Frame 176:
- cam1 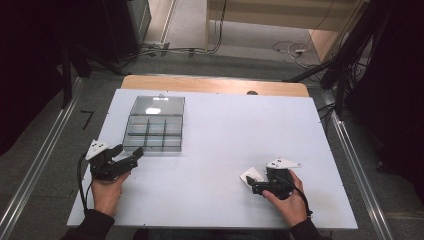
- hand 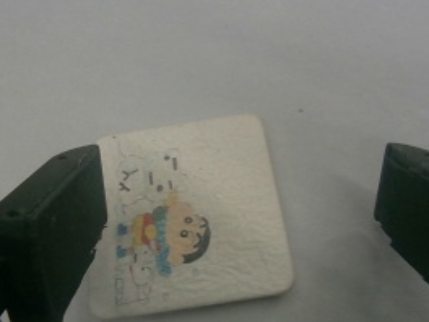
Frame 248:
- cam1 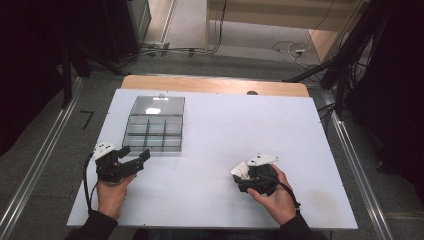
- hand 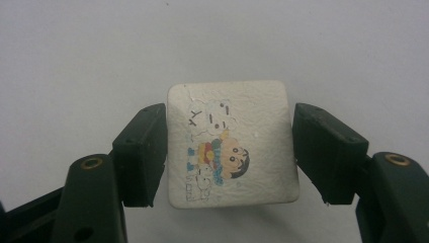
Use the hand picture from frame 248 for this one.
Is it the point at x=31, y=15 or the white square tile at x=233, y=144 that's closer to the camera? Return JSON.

{"result": "white square tile at x=233, y=144"}

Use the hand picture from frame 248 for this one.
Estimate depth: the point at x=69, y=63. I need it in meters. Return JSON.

{"result_m": 0.149}

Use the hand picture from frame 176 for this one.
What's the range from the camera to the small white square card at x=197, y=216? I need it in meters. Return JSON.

{"result_m": 0.102}

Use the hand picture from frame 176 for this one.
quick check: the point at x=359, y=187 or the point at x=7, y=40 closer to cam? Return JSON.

{"result": "point at x=359, y=187"}

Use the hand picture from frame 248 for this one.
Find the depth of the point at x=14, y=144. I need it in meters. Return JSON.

{"result_m": 0.128}

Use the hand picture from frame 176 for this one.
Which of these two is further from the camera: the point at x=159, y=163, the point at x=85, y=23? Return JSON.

{"result": "point at x=85, y=23"}

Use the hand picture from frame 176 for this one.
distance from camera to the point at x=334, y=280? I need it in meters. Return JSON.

{"result_m": 0.097}

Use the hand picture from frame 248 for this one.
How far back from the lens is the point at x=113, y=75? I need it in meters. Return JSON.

{"result_m": 0.146}

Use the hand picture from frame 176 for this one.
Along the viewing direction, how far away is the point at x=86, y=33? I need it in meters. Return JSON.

{"result_m": 0.146}

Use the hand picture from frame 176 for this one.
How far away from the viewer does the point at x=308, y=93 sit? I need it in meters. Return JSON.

{"result_m": 0.124}

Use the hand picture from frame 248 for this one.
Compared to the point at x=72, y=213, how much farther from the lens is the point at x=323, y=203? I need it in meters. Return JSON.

{"result_m": 0.070}

